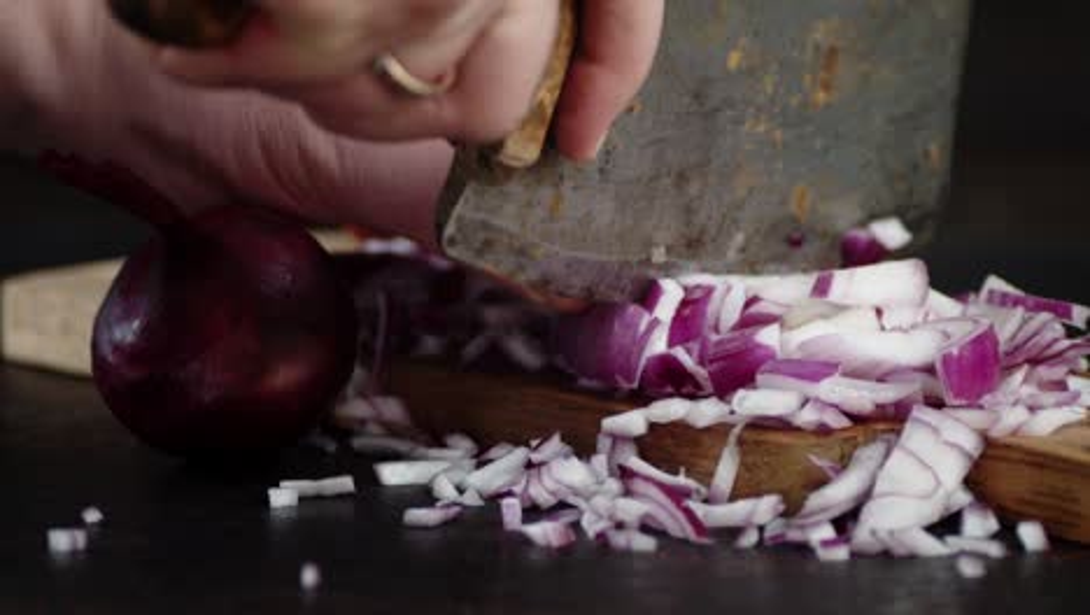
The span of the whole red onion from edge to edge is 3 inches.
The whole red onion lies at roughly 31 inches from the camera.
